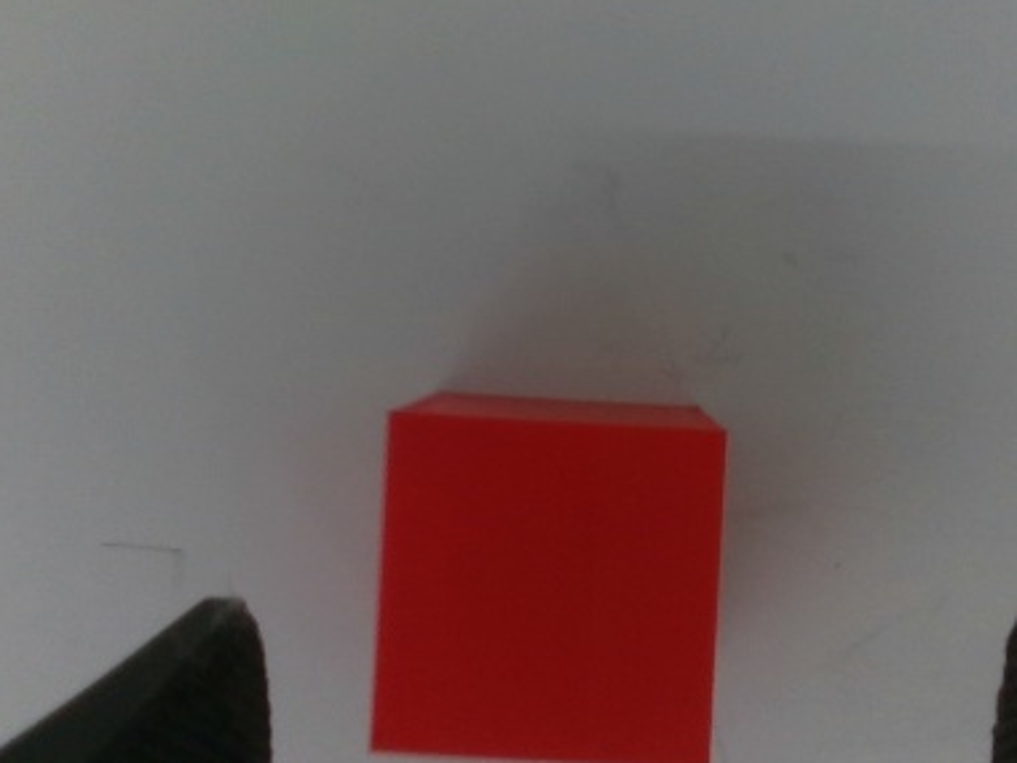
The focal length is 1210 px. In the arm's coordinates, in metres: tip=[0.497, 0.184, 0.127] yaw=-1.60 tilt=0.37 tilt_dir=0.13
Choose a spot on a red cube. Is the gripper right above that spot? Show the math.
Red cube: pixel (552, 504)
Going straight down, the gripper lands at: (635, 594)
Gap right in the picture: about -0.012 m
Gap up in the picture: about 0.013 m
Picture right, in the arm's axes = (cos(yaw), sin(yaw)) = (cos(-1.60), sin(-1.60)) = (-0.029, -1.000)
Picture up, in the arm's axes = (-sin(yaw), cos(yaw)) = (1.000, -0.029)
Move = gap right * picture right + gap up * picture up = -0.012 * (-0.029, -1.000) + 0.013 * (1.000, -0.029) = (0.013, 0.012) m
Goal = tip + move = (0.497, 0.184) + (0.013, 0.012) = (0.510, 0.196) m
Distance to move = sqrt(0.013^2 + 0.012^2) = 0.018 m
Lined up (within 0.02 m)? 0.018 < 0.02, so yes
